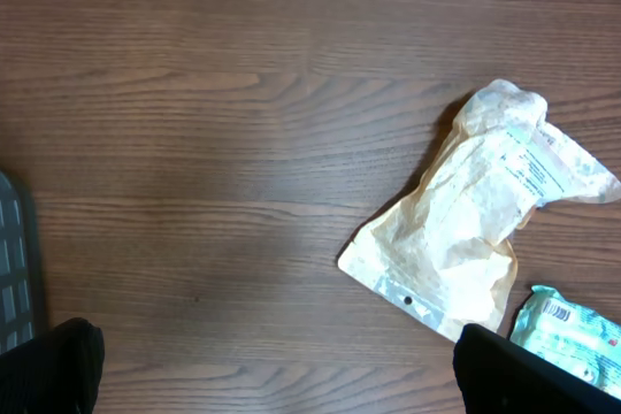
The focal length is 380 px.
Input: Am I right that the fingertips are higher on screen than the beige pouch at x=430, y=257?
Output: no
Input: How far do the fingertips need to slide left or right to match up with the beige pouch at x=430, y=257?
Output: right by 13.8 cm
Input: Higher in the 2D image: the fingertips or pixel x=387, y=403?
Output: the fingertips
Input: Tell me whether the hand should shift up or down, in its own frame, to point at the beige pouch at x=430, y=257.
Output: down
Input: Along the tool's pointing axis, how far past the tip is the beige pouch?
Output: around 20.7 cm
